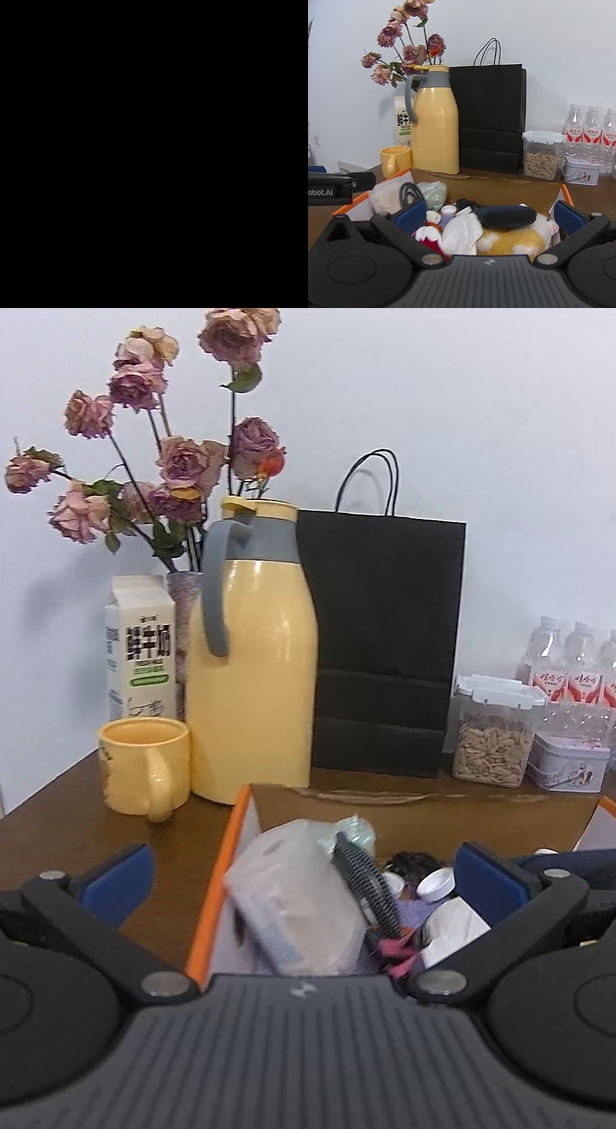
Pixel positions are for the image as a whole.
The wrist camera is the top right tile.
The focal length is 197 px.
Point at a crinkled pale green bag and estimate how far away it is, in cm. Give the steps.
Pixel: (433, 193)
Edges: (430, 182), (442, 206)
Span in the image = sqrt((442 - 430)^2 + (206 - 182)^2) = 27 px
True span ≈ 5.1 cm
Distance = focal length * true span / span in the image = 197 * 5.1 / 27 = 37.2 cm
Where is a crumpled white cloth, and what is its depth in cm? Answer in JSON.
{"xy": [461, 234], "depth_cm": 25.1}
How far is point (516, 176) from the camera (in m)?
0.588
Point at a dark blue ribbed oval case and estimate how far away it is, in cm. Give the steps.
Pixel: (503, 215)
Edges: (477, 217), (536, 217)
Span in the image = 536 - 477 = 59 px
True span ≈ 7.7 cm
Distance = focal length * true span / span in the image = 197 * 7.7 / 59 = 25.7 cm
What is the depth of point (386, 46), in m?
0.551
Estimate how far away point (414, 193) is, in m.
0.317
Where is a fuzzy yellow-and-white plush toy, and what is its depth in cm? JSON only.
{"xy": [517, 236], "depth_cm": 23.2}
